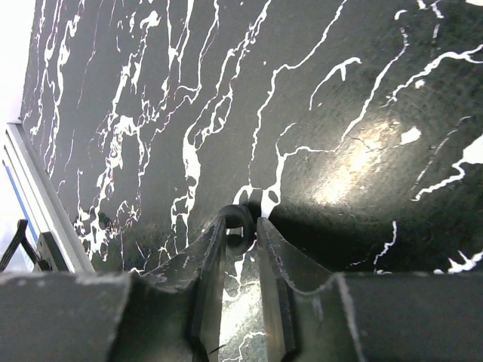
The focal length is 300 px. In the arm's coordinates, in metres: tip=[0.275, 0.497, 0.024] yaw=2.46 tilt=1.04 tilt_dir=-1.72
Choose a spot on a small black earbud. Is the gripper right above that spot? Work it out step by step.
Small black earbud: at (240, 223)
Where the gripper would land: (243, 222)
Offset right in the image ~ -0.002 m
Offset up in the image ~ -0.001 m
Image right, in the arm's axes = (cos(yaw), sin(yaw)) = (cos(2.46), sin(2.46)) = (-0.777, 0.630)
Image up, in the arm's axes = (-sin(yaw), cos(yaw)) = (-0.630, -0.777)
Move = offset right * image right + offset up * image up = -0.002 * (-0.777, 0.630) + (-0.001) * (-0.630, -0.777) = (0.002, 0.000) m
New position = tip + move = (0.275, 0.497) + (0.002, 0.000) = (0.277, 0.497) m
Length of the move = sqrt(0.002**2 + 0.000**2) = 0.002 m
Lined up (within 0.02 m)? 0.002 < 0.02, so yes
